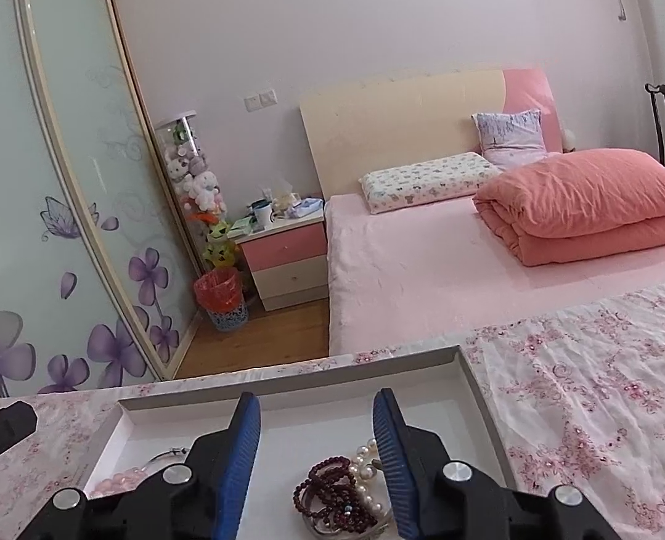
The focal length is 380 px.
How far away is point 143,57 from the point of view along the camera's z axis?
1.806 meters

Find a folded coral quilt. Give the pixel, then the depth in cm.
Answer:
(582, 201), 88.9 cm

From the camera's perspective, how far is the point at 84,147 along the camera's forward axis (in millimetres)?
1362

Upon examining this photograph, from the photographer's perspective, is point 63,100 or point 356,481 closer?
point 356,481

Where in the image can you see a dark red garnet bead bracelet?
(334, 494)

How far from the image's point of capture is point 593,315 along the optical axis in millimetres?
315

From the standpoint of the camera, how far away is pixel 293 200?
202.9cm

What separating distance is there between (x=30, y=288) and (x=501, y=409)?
4.432 feet

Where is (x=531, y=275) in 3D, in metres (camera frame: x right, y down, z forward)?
(0.560, 0.006, 0.968)

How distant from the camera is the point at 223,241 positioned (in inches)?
80.02

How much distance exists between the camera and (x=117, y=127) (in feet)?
5.438

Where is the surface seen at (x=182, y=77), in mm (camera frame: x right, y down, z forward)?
(-848, -1132, 1880)

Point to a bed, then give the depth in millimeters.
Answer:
[442,275], 1086 millimeters

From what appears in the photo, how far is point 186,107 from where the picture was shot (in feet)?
6.404

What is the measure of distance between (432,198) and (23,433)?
168.4cm

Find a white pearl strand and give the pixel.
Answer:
(370, 476)

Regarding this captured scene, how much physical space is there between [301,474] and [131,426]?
0.634 ft

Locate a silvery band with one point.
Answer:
(339, 535)

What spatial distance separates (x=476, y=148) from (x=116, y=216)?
189.3cm

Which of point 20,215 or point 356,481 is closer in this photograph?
point 356,481

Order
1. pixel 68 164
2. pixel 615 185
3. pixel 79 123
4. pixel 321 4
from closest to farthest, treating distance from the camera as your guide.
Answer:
1. pixel 615 185
2. pixel 68 164
3. pixel 79 123
4. pixel 321 4

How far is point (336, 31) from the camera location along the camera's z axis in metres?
1.806
